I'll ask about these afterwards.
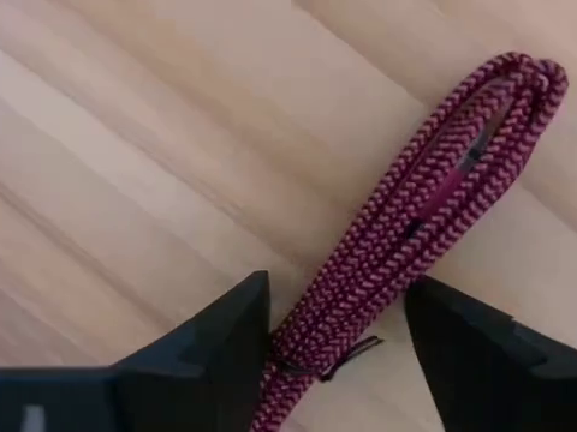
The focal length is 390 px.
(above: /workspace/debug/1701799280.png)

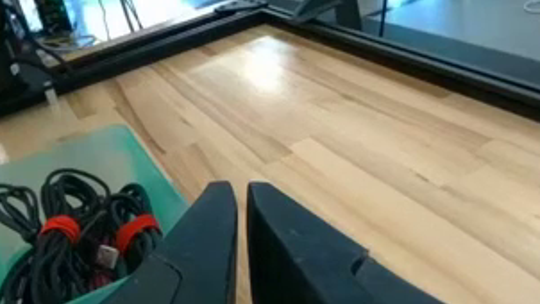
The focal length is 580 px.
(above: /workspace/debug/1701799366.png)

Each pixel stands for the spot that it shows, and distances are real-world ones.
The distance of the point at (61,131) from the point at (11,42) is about 0.18 m.
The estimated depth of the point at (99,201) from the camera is 0.39 m.
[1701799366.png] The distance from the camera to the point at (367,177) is 0.43 m.
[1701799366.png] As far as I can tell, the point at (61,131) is 0.59 m from the camera.
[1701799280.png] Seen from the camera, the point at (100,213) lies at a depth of 0.09 m.
